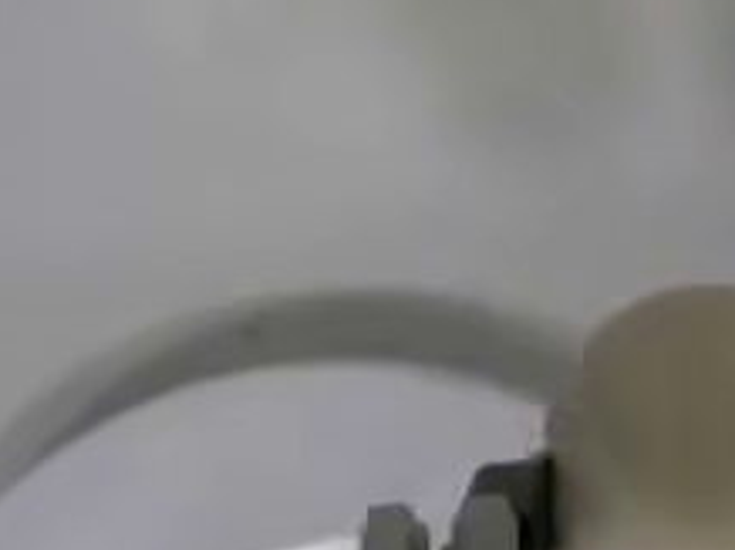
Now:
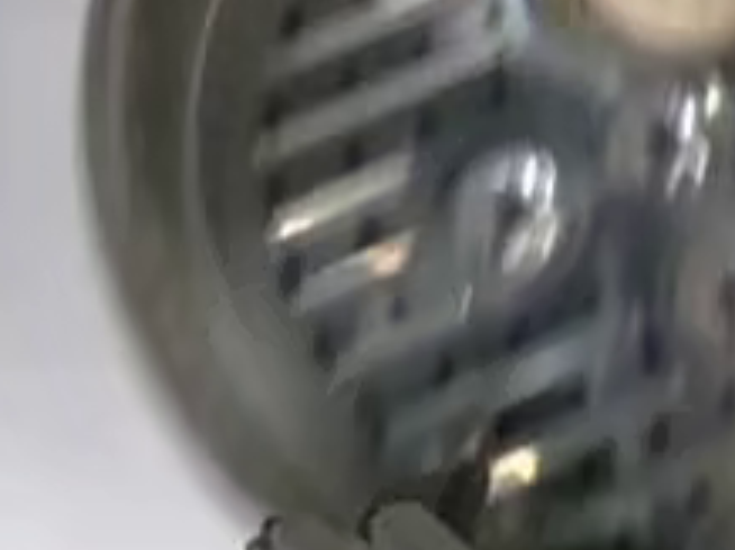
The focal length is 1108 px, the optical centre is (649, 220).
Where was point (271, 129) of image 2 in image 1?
out of view
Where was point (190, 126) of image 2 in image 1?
out of view
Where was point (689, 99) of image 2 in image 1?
out of view
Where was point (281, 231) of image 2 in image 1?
out of view
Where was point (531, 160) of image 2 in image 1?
out of view
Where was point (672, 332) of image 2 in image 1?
out of view
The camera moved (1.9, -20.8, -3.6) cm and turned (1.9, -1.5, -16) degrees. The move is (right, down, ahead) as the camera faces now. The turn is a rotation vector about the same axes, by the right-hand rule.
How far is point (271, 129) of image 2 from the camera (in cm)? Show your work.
Same point in image 1: out of view, so can't triangulate
Depth ≈ 33.7 cm
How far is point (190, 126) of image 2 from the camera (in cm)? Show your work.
Same point in image 1: out of view, so can't triangulate
Depth ≈ 32.8 cm
